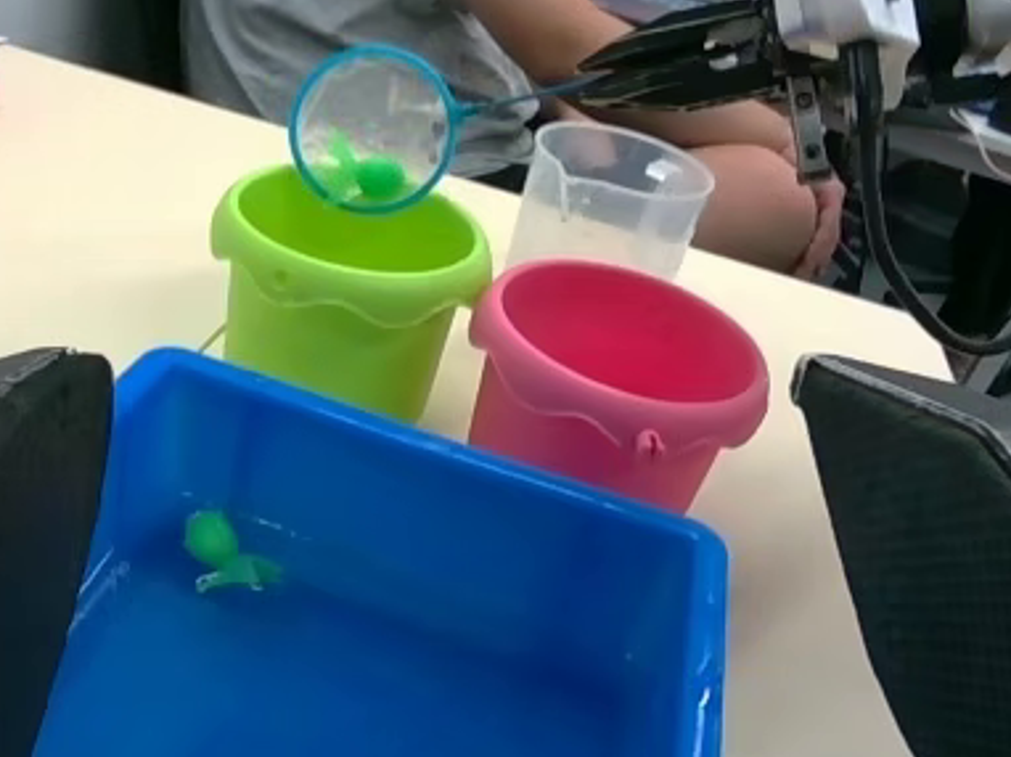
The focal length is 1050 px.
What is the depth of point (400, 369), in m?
0.43
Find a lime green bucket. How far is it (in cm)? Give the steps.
Position in the image: (342, 300)
Opposite edges: (211, 238), (450, 318)
Apparent size = √((450 − 211)² + (318 − 238)²) = 252 px
True size ≈ 10.2 cm
Distance from the camera = focal length × true size ÷ apparent size = 1050 × 10.2 ÷ 252 = 42.5 cm
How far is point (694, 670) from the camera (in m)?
0.27
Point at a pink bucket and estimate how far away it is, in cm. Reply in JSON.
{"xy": [596, 334], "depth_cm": 46.7}
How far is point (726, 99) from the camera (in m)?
0.41
